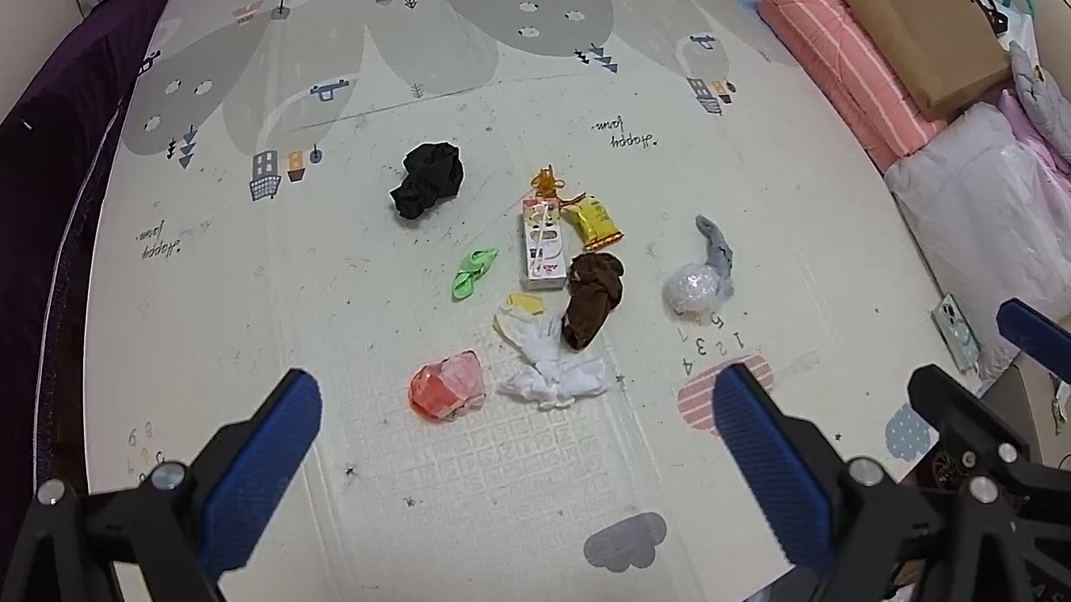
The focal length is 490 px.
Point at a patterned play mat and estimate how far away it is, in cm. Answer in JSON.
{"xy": [482, 515], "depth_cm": 49.3}
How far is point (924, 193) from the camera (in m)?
0.72
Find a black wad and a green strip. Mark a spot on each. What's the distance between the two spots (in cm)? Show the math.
Black wad: pixel (428, 180), depth ≈ 64.1 cm
Green strip: pixel (472, 271), depth ≈ 63.0 cm
Gap across the image ≈ 13.5 cm
Depth gap = 64.1 − 63.0 = 1.1 cm
Total distance = √(gap across the image² + depth gap²) = √(13.5² + 1.1²) = 13.5 cm
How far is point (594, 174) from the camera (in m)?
0.75
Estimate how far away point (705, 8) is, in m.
1.07
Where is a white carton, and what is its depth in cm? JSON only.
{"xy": [543, 250], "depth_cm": 62.8}
